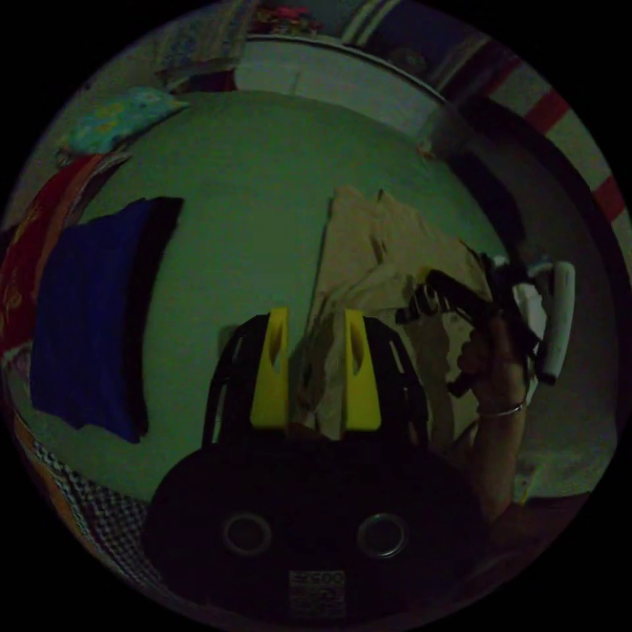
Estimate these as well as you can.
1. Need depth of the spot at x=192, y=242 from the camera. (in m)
The estimated depth of the spot at x=192, y=242 from the camera is 0.211m.
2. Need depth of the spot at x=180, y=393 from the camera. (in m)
The estimated depth of the spot at x=180, y=393 from the camera is 0.167m.
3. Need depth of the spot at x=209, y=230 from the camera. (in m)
The estimated depth of the spot at x=209, y=230 from the camera is 0.223m.
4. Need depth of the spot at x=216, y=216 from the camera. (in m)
The estimated depth of the spot at x=216, y=216 from the camera is 0.233m.
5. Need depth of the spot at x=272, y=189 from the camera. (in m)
The estimated depth of the spot at x=272, y=189 from the camera is 0.279m.
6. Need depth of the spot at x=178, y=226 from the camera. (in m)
The estimated depth of the spot at x=178, y=226 from the camera is 0.209m.
